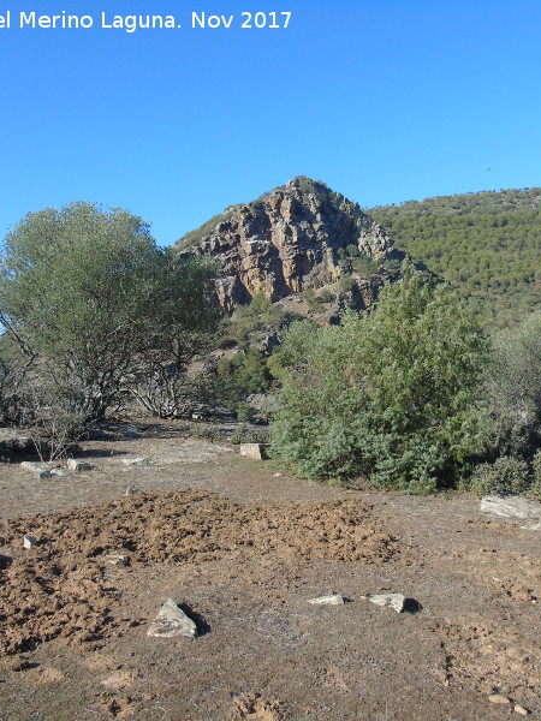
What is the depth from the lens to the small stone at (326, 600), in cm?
515.8
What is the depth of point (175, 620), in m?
4.47
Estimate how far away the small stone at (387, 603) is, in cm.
517.6
